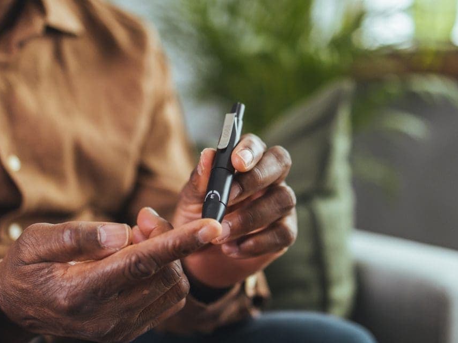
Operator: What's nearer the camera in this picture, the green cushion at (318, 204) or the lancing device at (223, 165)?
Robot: The lancing device
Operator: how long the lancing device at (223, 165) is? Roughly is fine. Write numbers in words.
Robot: Four inches
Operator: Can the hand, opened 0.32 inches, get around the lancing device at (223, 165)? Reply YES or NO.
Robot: NO
